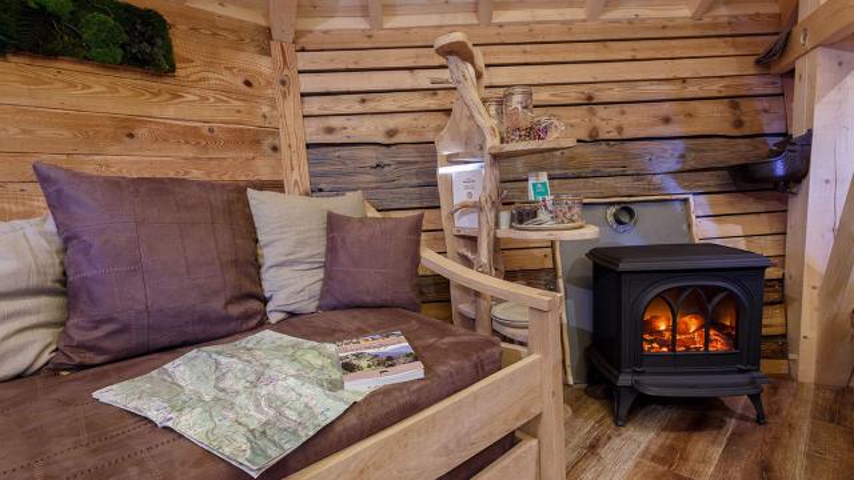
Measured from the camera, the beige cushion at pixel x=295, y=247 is 160 centimeters away.
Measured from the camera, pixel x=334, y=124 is 213 centimeters away.
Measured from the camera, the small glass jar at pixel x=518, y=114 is 165 centimeters away.
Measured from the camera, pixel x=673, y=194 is 220 centimeters away.
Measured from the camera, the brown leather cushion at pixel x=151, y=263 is 131 centimeters away.
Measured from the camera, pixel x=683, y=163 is 221 centimeters away.
